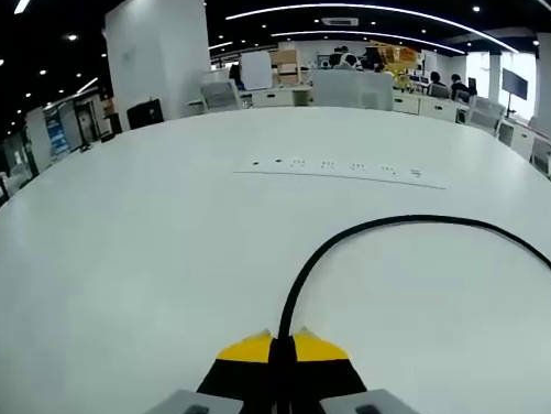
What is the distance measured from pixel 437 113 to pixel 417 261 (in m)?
2.213

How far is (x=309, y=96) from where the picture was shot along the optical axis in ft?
6.902

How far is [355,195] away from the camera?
0.789 feet

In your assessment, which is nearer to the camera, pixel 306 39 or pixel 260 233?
pixel 260 233

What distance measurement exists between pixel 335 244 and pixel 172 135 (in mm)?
633

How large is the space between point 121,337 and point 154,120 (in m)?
2.615

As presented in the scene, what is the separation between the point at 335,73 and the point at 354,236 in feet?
4.127

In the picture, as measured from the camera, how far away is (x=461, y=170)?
0.290 m

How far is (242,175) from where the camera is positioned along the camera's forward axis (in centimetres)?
30.9

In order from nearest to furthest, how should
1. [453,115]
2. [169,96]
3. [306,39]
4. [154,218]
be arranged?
[154,218] → [453,115] → [169,96] → [306,39]

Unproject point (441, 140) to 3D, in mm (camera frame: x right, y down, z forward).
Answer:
(387, -164, 429)

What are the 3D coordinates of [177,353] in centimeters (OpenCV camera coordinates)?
(-5.9, 8.6, 10.9)

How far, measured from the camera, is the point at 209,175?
1.056 feet

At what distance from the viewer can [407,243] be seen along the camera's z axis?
6.66 inches

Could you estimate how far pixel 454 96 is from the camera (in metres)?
2.813

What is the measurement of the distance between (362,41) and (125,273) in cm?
650.2

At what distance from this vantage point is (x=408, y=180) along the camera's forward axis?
0.858ft

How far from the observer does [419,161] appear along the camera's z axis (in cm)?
31.7

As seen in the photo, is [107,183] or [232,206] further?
[107,183]

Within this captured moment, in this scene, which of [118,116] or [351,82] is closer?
[351,82]

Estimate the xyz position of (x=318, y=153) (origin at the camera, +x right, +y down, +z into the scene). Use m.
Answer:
(0.067, -0.084, 0.354)

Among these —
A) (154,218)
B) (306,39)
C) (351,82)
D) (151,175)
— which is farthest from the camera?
(306,39)

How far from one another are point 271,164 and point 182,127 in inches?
22.18
